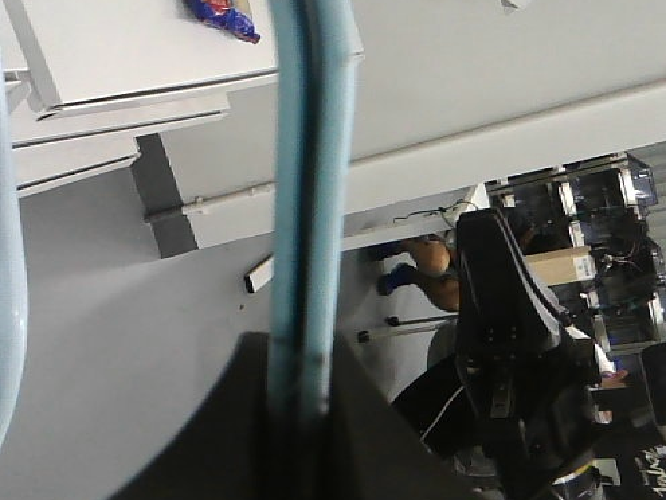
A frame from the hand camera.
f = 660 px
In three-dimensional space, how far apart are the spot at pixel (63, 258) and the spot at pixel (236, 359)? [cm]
133.0
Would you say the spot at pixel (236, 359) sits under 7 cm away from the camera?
no
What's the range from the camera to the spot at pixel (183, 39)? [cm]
63.9
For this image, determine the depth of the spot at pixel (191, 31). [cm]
65.4
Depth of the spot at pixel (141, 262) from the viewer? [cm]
153.9
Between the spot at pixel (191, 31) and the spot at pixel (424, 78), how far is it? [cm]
72.0
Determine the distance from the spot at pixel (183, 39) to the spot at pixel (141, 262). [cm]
97.8
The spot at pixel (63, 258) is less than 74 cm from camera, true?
no
